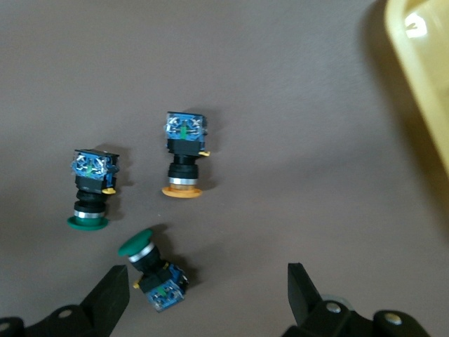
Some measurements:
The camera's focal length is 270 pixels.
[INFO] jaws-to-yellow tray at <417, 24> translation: 18 centimetres right, 18 centimetres up and 10 centimetres forward
